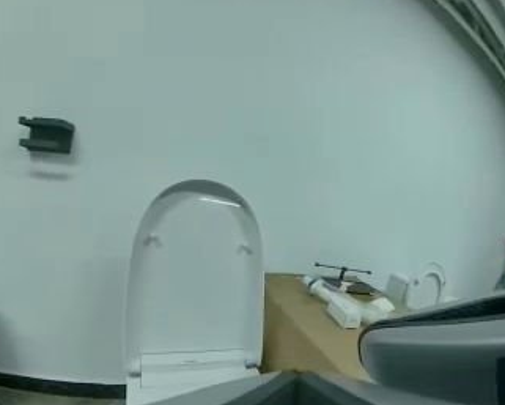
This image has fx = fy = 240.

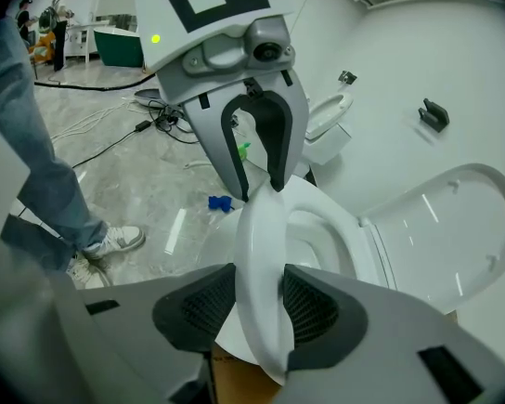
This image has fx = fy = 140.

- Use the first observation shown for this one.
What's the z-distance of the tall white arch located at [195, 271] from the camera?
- Somewhere near 25.4 inches.
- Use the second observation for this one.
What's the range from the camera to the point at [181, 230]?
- About 24.8 inches.
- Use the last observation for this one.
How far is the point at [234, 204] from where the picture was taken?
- Looks like 32.8 inches.
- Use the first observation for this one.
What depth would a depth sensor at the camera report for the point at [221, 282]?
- It's 26.1 inches away.
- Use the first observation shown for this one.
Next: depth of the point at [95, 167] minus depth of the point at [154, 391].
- Roughly 12.3 inches farther from the camera.
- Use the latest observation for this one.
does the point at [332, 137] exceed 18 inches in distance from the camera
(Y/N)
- Y
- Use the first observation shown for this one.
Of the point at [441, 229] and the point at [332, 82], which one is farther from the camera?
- Probably the point at [441, 229].
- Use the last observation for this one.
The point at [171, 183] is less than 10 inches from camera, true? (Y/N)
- N
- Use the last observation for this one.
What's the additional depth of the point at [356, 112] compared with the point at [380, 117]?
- Looks like 9.0 inches.
